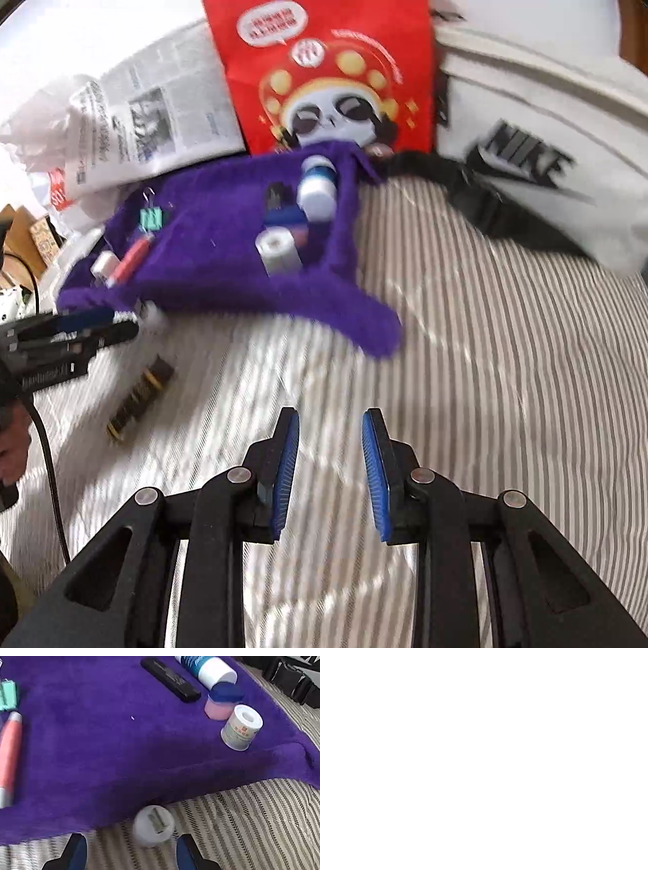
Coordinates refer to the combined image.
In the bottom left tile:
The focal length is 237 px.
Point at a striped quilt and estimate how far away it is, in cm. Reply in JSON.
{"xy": [270, 840], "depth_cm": 16.0}
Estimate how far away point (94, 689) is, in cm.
21.9
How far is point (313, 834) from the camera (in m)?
0.164
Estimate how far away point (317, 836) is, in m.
0.163
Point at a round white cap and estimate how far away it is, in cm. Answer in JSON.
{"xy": [153, 824], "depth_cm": 13.2}
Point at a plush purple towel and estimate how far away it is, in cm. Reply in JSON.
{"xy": [77, 728], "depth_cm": 19.0}
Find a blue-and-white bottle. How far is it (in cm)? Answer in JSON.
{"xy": [204, 664], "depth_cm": 22.1}
